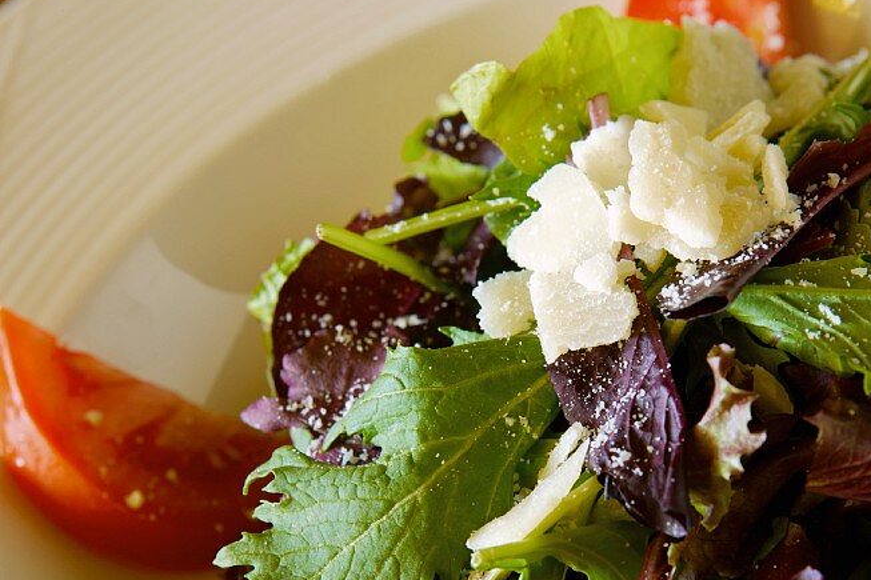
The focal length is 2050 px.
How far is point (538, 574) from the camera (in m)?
0.33
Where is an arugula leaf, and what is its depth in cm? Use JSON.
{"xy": [384, 510], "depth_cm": 32.5}
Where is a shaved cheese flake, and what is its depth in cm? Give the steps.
Pixel: (536, 498)
Opposite edges: (475, 554), (588, 434)
Size in pixels = √((588 - 475)² + (554 - 434)²) = 165 px
Real size ≈ 2.6 cm
Depth = focal length · real size / size in pixels = 2050 · 2.6 / 165 = 32.3 cm
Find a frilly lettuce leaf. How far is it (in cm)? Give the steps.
Pixel: (567, 84)
Opposite edges: (474, 126), (679, 31)
Size in pixels = √((679 - 474)² + (126 - 31)²) = 226 px
Real size ≈ 3.9 cm
Depth = focal length · real size / size in pixels = 2050 · 3.9 / 226 = 35.4 cm
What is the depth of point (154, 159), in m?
0.42
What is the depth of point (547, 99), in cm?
35.2
